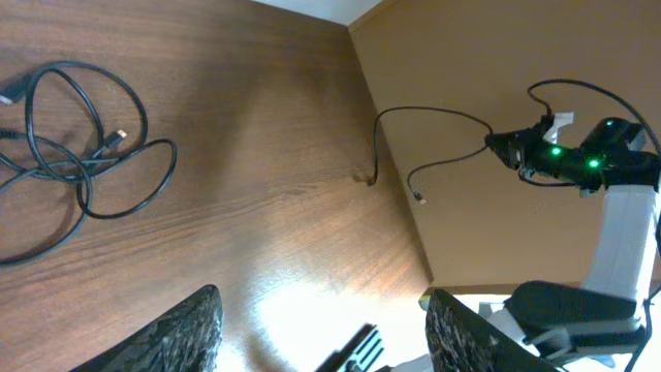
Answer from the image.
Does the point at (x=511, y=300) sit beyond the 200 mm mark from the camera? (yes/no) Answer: yes
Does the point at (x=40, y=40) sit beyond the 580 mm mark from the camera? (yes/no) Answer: no
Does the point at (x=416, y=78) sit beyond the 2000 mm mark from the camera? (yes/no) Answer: no
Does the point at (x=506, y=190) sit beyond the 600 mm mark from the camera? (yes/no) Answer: yes
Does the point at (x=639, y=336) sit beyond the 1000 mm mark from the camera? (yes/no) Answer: no
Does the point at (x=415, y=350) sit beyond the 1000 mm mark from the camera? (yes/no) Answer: no
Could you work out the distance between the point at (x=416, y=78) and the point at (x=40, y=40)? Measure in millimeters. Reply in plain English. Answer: Around 793 mm, point to point.
